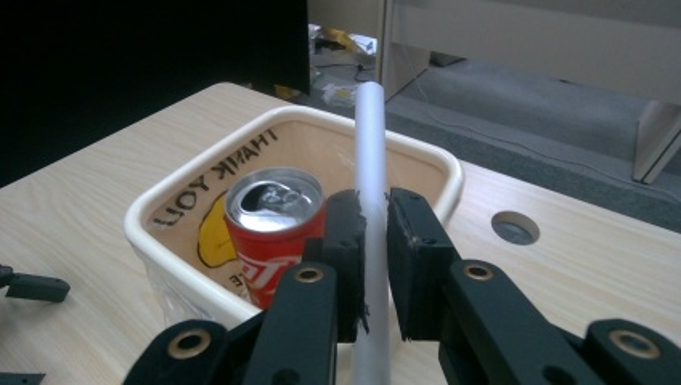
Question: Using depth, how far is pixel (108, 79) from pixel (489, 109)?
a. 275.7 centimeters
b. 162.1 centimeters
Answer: b

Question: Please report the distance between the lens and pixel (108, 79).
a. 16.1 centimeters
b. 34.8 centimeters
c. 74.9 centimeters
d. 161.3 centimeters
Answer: c

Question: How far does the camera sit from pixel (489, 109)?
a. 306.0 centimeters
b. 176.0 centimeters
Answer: b

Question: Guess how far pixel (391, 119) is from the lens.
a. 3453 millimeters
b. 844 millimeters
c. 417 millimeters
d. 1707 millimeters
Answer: d

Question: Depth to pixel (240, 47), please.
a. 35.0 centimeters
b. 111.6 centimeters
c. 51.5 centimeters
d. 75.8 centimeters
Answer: b

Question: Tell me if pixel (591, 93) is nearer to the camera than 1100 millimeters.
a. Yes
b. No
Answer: b

